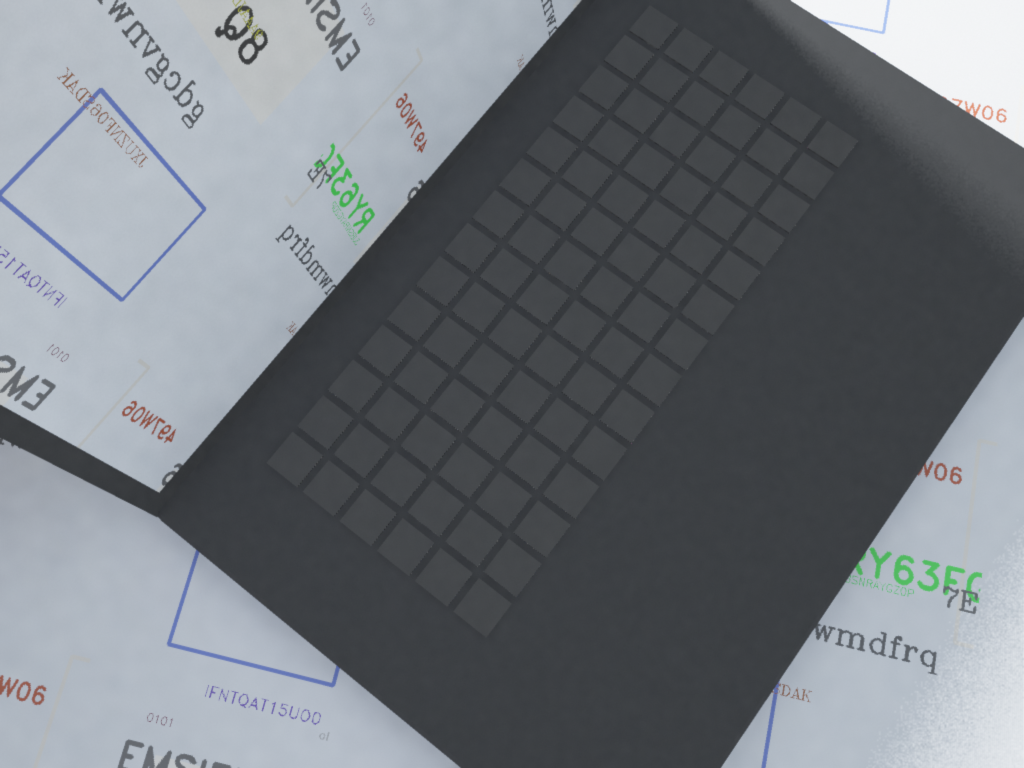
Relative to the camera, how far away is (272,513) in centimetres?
39.3

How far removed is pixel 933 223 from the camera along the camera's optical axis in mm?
423

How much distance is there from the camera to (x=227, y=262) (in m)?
0.348

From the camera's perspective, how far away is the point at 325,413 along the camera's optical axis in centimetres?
40.2

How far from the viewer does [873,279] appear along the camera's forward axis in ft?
1.367

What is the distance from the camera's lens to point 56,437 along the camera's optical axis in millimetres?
328

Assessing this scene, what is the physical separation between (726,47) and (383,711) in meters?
0.318

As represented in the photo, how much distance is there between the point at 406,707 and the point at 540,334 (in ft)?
0.510

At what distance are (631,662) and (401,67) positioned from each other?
0.239 m

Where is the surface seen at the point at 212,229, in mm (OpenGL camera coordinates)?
(-100, 52, -334)

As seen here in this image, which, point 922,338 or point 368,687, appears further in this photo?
point 922,338

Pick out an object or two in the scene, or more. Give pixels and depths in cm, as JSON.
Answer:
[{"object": "laptop", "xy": [502, 331], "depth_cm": 41.0}]

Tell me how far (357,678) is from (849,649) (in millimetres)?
192

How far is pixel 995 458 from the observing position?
410 millimetres

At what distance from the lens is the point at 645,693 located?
0.376 m

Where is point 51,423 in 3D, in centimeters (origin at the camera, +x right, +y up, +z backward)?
(-14.9, -1.3, -32.2)

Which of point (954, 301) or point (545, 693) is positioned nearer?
point (545, 693)
